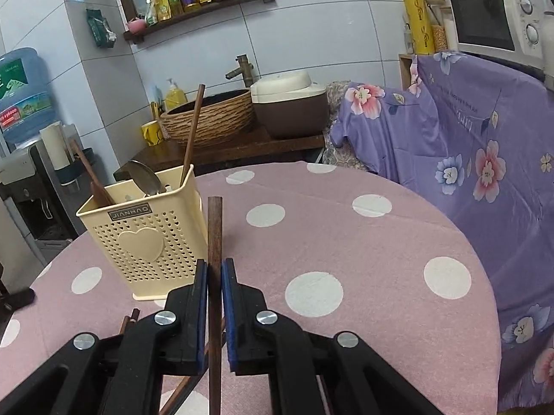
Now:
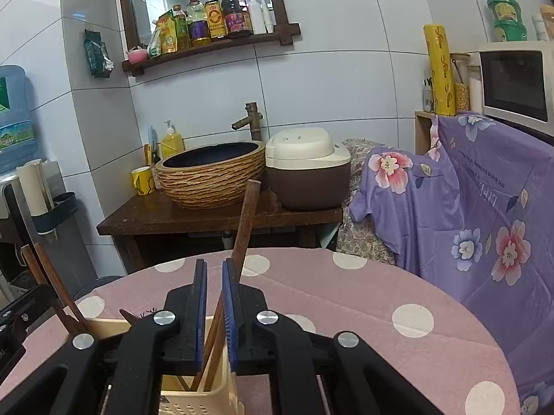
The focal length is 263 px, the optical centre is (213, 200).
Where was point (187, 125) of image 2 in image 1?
[187, 80]
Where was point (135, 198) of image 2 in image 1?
[146, 148]
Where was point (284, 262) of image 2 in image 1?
[265, 172]
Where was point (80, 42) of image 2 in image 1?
[83, 20]
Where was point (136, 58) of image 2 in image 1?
[135, 28]
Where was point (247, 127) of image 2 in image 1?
[240, 77]
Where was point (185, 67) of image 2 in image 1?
[180, 31]
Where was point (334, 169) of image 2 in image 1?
[310, 99]
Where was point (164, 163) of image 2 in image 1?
[168, 113]
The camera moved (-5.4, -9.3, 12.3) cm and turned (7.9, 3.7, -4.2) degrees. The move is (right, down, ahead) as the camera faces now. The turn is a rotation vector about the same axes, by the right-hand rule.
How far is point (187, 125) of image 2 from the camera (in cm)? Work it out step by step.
In image 1: (187, 80)
Lens distortion: too large to triangulate
Estimated depth ≈ 113.3 cm
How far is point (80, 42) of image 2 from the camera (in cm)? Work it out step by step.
In image 1: (83, 20)
Lens distortion: too large to triangulate
Estimated depth ≈ 76.9 cm
